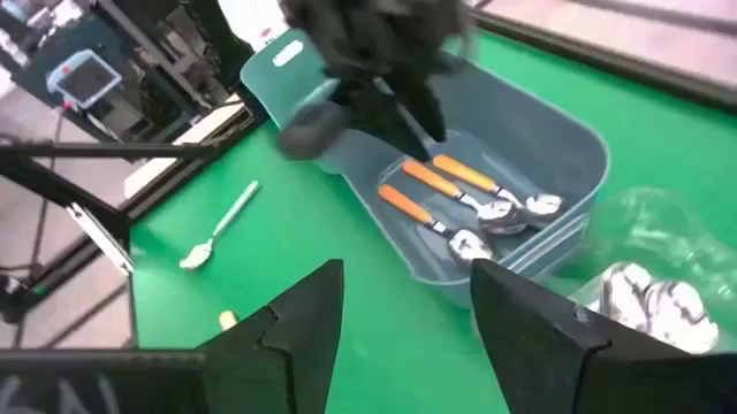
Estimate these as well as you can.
Length of the straight line joining pixel column 621, row 263 and pixel column 570, row 92? I need it in inches. Format: JSON
Answer:
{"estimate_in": 9.6}
What depth does the camera see pixel column 401, row 374 at? I need it in inches. Format: JSON
Answer:
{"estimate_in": 14.3}
How far from the camera would you say pixel column 44, row 68 is? I need it in inches. Format: JSON
Answer:
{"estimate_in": 79.5}
Order pixel column 570, row 92 and pixel column 241, row 69 by distance to the camera: which is closest? Format: JSON
Answer:
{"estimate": "pixel column 570, row 92"}
From this vantage point, how far off is pixel column 466, row 286? I need it in inches. Format: JSON
Answer:
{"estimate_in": 10.7}
In three-dimensional space, how far apart are pixel column 401, row 374 and pixel column 44, row 68? I need it in inches. Format: JSON
Answer:
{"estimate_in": 103.1}
Pixel column 451, row 162 or pixel column 621, row 263, which one's closer? Format: JSON
Answer:
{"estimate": "pixel column 621, row 263"}
